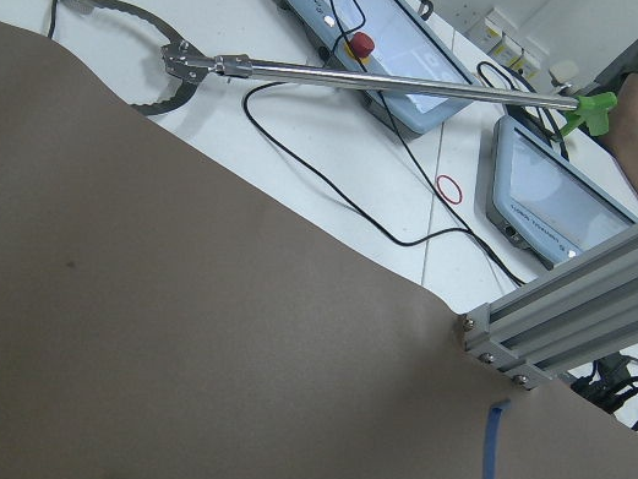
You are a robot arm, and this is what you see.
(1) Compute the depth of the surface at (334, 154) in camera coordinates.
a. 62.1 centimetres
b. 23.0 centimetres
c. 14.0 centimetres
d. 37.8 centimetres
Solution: a. 62.1 centimetres
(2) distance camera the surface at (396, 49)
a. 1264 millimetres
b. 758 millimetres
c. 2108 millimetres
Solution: b. 758 millimetres
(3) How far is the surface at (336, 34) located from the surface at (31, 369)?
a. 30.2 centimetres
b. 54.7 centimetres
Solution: b. 54.7 centimetres
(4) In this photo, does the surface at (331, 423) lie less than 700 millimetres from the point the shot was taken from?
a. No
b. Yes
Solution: b. Yes
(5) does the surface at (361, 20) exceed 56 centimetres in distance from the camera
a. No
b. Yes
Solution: b. Yes
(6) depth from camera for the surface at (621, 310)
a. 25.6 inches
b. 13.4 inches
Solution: b. 13.4 inches
